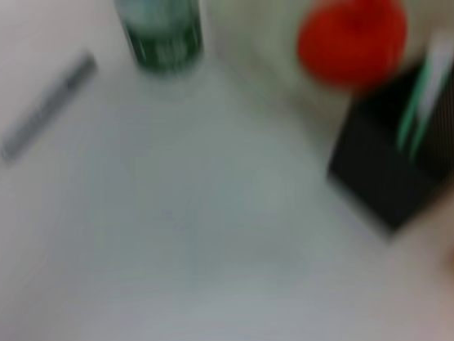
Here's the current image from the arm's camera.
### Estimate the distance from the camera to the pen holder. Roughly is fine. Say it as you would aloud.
Twenty-eight centimetres.

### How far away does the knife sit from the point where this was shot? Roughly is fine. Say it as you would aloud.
Thirty-nine centimetres.

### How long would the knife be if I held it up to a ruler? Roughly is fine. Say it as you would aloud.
Eleven centimetres.

